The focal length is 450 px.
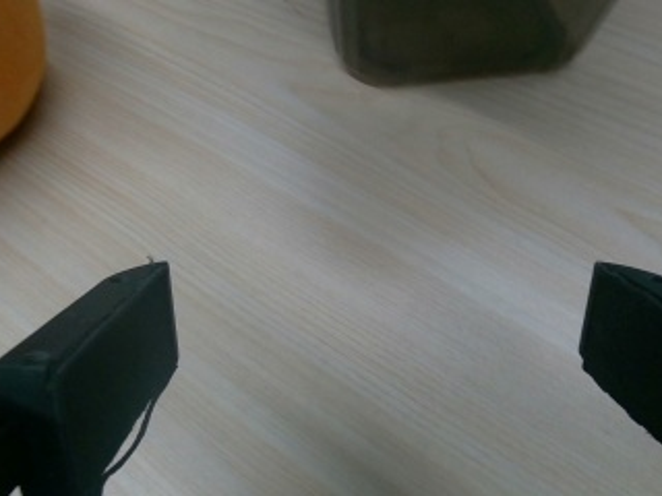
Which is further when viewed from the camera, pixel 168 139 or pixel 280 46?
pixel 280 46

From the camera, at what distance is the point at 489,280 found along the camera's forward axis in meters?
0.170

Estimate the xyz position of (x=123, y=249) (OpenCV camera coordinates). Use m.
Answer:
(-0.082, 0.000, 0.179)

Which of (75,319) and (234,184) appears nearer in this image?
(75,319)

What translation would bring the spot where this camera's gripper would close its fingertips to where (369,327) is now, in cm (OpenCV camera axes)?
(0.3, 2.2, 4.9)

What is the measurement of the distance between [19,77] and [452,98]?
0.188 metres

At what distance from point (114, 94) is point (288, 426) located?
17.8 centimetres

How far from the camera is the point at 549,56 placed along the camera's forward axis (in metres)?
0.214

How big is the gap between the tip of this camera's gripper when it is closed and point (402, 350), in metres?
0.056

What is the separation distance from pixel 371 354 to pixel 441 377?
0.082 ft

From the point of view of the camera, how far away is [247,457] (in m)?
0.142

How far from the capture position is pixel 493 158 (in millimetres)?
198

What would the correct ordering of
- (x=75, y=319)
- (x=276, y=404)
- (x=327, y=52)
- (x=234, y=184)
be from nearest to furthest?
(x=75, y=319)
(x=276, y=404)
(x=234, y=184)
(x=327, y=52)

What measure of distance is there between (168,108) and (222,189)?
5.7cm

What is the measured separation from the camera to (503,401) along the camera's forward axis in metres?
0.148

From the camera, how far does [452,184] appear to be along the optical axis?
0.191m

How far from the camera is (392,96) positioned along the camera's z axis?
0.217m

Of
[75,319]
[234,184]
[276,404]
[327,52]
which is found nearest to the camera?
[75,319]

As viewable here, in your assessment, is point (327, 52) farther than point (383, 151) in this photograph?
Yes

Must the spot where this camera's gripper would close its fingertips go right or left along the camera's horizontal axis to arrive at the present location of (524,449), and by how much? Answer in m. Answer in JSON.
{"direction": "right", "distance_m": 0.051}

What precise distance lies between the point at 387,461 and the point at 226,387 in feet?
0.190

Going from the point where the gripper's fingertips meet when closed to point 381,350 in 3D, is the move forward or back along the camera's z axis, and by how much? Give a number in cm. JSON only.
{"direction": "forward", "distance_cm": 4.5}

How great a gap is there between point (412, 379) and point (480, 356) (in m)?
0.026

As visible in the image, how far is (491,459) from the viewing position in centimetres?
14.0

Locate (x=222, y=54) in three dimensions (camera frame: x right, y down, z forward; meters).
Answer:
(-0.056, -0.100, 0.233)

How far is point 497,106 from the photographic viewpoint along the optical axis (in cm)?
21.3

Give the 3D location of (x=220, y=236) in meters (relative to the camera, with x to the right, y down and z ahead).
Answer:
(-0.044, -0.005, 0.181)
